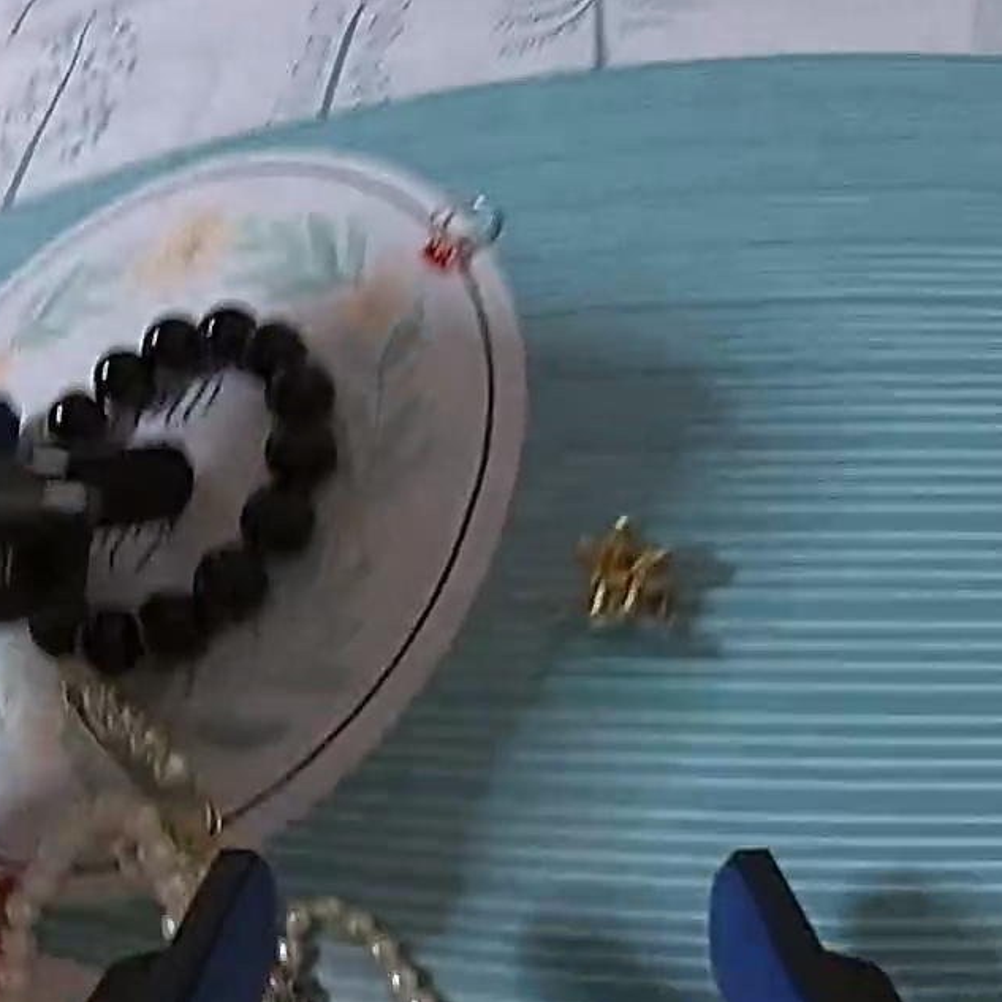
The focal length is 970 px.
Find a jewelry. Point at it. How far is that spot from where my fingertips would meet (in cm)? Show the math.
Where the fingertips would meet: pixel (502, 886), depth ≈ 12.9 cm
Jewelry: pixel (626, 575), depth ≈ 16.3 cm
Forward = object depth − fingertip depth = 16.3 − 12.9 = 3.4 cm
Right of the fingertips ≈ 2.1 cm
Down from the fingertips ≈ -4.4 cm
Straight-line distance = √(forward² + right² + down²) = √(3.4² + 2.1² + (-4.4)²) = 5.9 cm
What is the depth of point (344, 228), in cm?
23.0
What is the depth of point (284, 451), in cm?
19.4
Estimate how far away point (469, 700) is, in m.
0.176
